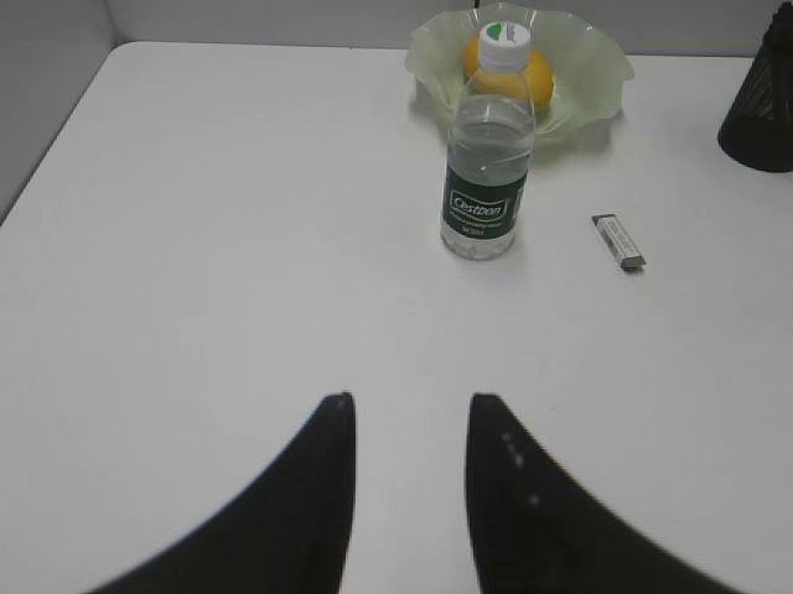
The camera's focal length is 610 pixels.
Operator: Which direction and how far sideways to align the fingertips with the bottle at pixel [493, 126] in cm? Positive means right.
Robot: 5.8
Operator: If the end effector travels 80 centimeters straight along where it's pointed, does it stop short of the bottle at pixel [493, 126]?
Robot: no
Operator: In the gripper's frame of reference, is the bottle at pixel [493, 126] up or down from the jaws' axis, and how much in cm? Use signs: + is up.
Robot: 2.5
